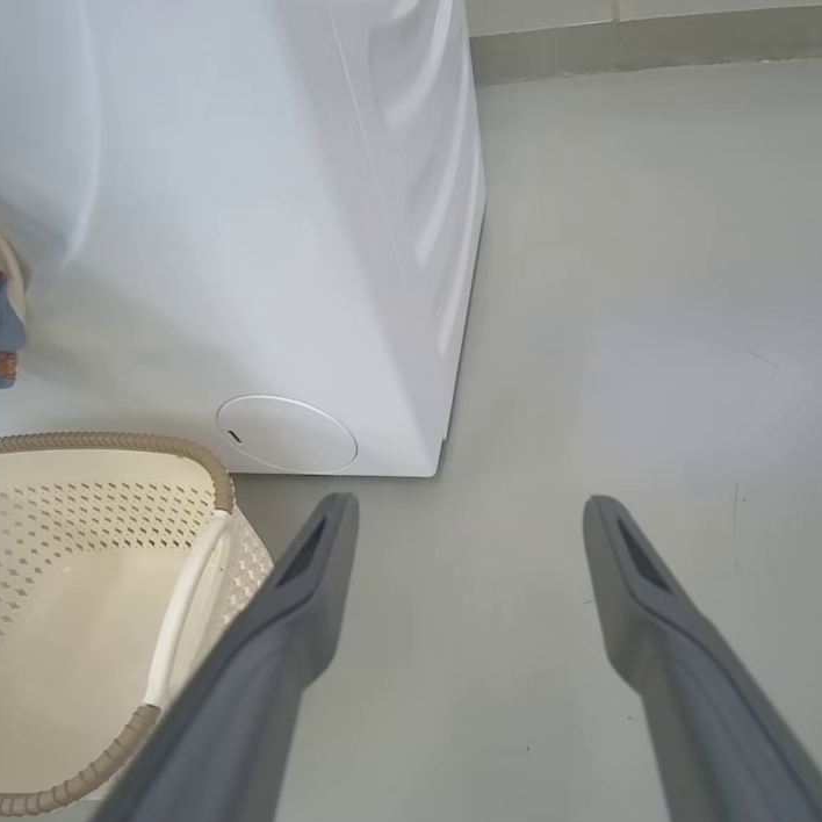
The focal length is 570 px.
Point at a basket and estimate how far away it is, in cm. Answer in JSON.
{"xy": [57, 445], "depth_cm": 40.6}
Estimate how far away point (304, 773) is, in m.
0.37
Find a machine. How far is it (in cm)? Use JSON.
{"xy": [233, 231], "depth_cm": 29.5}
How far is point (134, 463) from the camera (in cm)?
40.5
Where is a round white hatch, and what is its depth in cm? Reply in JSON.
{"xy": [288, 433], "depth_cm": 44.4}
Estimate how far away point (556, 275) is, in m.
0.63
